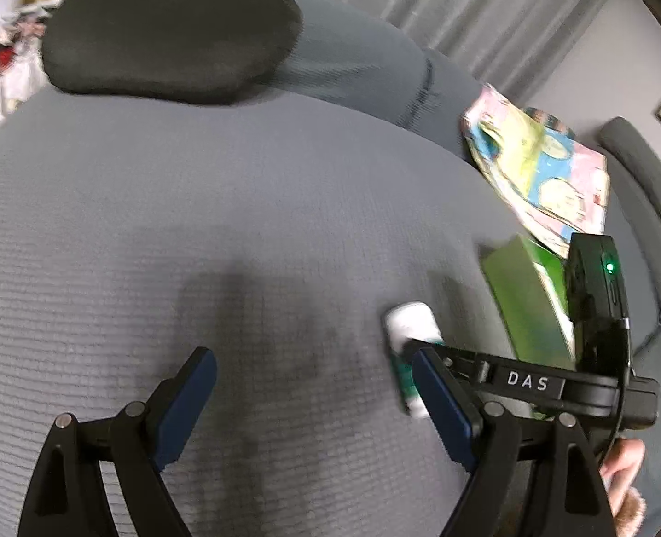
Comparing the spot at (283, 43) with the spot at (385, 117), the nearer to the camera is the spot at (283, 43).
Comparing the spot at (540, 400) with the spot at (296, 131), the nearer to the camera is the spot at (540, 400).
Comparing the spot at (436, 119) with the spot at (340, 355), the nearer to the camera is the spot at (340, 355).
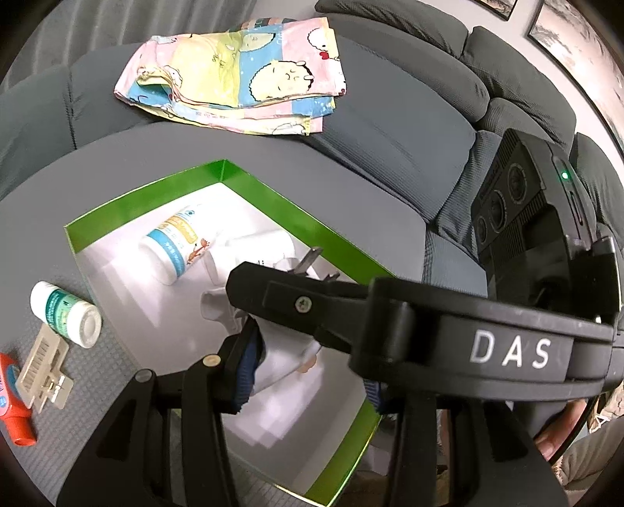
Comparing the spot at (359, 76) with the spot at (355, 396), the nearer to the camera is the spot at (355, 396).
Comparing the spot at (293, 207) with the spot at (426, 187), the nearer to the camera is the spot at (293, 207).
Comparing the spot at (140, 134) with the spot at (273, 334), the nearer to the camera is the spot at (273, 334).
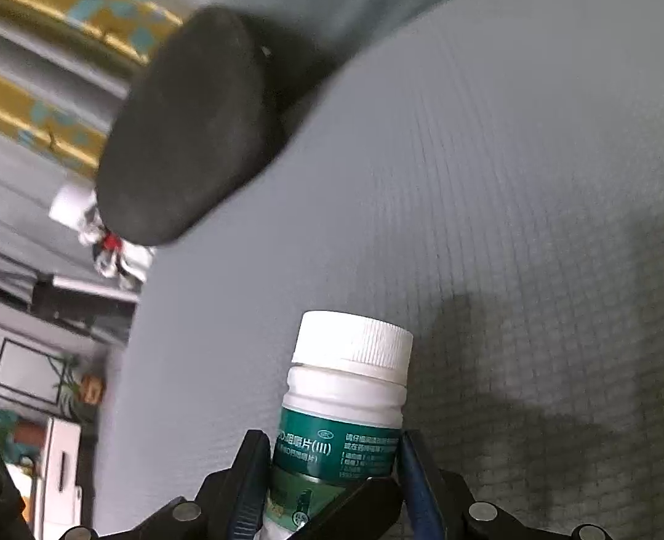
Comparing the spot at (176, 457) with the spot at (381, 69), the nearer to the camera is the spot at (176, 457).
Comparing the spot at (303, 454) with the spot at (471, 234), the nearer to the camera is the spot at (303, 454).
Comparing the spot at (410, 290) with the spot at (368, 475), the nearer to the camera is the spot at (368, 475).
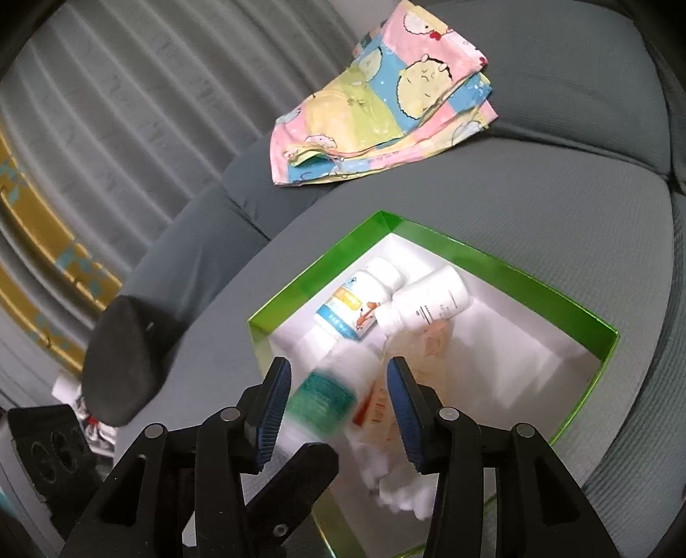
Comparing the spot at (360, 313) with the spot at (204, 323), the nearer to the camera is the spot at (360, 313).
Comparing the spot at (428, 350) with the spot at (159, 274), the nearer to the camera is the spot at (428, 350).
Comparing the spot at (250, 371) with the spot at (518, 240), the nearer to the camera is the spot at (518, 240).
